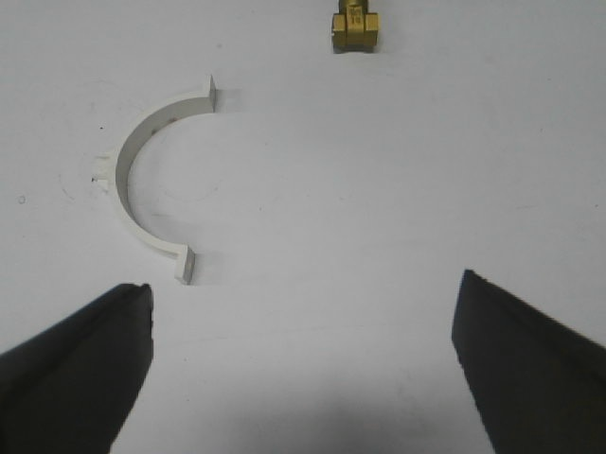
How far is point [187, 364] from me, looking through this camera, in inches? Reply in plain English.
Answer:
From the viewpoint of this photo, point [187, 364] is 11.1 inches away.
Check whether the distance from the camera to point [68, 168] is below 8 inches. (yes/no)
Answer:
No.
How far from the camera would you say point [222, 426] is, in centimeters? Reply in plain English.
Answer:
In camera coordinates, point [222, 426] has a depth of 26.9 centimeters.
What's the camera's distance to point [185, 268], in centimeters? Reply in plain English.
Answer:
Measured from the camera, point [185, 268] is 28.8 centimeters away.
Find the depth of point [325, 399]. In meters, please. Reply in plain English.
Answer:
The distance between the lens and point [325, 399] is 0.274 meters.
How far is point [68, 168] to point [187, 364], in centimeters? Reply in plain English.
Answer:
The distance of point [68, 168] from point [187, 364] is about 16.4 centimeters.
